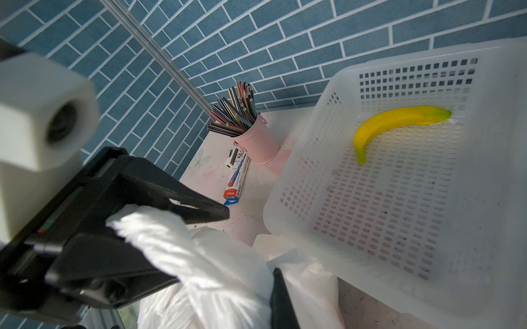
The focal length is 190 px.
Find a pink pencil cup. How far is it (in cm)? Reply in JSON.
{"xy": [257, 143], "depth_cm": 46.8}
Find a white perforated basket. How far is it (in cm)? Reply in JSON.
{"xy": [412, 223], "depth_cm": 28.1}
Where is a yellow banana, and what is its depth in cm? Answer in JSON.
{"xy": [401, 117], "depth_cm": 34.2}
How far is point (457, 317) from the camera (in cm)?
15.2
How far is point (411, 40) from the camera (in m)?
0.352
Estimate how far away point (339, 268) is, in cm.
21.4
